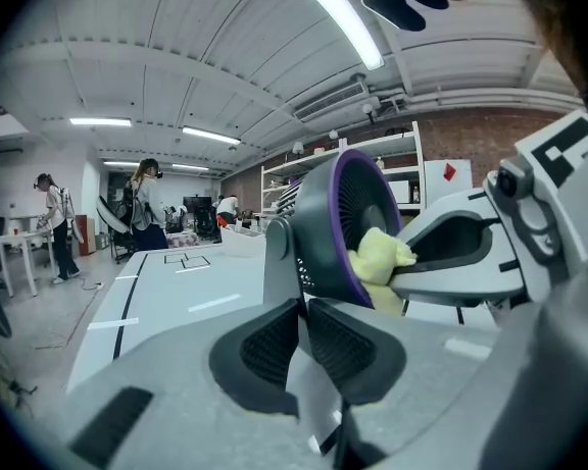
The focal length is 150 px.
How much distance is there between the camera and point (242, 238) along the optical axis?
44.3 centimetres

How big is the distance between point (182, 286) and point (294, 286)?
264mm

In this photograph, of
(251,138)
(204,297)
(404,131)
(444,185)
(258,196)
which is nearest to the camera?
(204,297)

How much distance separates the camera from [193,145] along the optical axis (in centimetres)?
354.1

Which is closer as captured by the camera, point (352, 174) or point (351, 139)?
point (352, 174)

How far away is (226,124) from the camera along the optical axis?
282.2 centimetres

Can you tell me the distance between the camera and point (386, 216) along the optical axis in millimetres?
180

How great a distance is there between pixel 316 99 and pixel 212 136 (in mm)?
2131

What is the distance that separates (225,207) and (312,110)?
2825 mm

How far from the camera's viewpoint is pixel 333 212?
0.088 metres

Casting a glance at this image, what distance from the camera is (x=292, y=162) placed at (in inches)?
105.45

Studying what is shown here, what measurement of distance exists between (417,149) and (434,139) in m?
0.866

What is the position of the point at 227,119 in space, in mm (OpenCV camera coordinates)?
(-1449, -2390, 2625)

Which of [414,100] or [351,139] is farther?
[351,139]

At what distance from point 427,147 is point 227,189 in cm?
618.4

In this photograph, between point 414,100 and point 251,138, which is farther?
point 251,138

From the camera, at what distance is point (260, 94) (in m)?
1.858

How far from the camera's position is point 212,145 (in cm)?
371.0

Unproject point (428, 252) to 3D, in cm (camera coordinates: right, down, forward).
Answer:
(11.3, 1.7, 10.4)

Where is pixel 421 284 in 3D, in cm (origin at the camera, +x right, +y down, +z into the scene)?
(8.4, 3.5, 8.2)

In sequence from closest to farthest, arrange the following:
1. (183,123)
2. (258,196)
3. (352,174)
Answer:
(352,174)
(183,123)
(258,196)

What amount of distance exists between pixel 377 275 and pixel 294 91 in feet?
9.761

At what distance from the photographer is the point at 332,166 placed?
9.9 cm
